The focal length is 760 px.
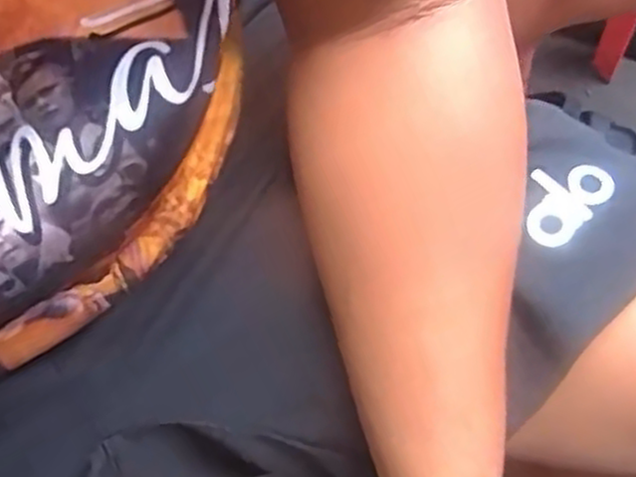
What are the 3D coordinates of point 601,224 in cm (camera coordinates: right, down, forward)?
(13.4, -0.5, 36.1)

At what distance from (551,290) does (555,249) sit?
20mm

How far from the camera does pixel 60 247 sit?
261 millimetres

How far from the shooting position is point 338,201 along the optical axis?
31.4 cm

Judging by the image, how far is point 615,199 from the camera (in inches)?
14.40

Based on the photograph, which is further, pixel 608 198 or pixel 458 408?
pixel 608 198

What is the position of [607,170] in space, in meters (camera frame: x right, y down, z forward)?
(0.141, -0.032, 0.374)

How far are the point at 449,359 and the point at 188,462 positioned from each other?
17.5cm

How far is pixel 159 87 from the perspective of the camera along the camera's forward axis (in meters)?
0.262

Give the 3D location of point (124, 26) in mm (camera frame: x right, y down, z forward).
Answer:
(-59, -64, 243)

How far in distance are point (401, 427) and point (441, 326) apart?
0.152 feet

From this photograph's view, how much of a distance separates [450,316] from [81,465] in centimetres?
18.2

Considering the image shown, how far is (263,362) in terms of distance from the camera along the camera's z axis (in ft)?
1.199

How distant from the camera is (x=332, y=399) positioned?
37.5cm

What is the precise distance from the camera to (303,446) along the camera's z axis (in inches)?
14.63

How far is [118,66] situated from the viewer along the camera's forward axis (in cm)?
25.3

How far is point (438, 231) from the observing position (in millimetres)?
296

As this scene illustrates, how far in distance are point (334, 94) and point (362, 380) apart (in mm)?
118

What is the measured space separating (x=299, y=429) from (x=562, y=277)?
146mm
